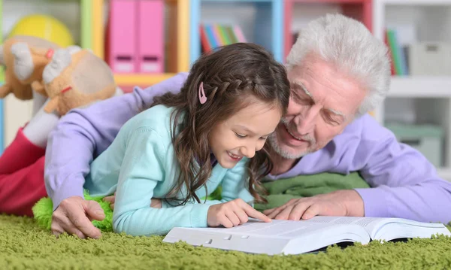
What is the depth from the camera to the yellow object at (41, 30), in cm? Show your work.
Edge pixels: (9, 32), (74, 43)
Physical size parallel to the image plane ≈ 33.2 cm
Size in the image = √((74 - 9)² + (43 - 32)²) = 66 px
Focal length ≈ 620 px
Depth = focal length · physical size / size in the image = 620 · 33.2 / 66 = 311.9 cm
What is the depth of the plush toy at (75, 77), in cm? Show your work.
Edge pixels: (42, 81), (114, 81)
Physical size parallel to the image plane ≈ 20.9 cm
Size in the image = 114 - 42 = 72 px
Depth = focal length · physical size / size in the image = 620 · 20.9 / 72 = 180.0 cm
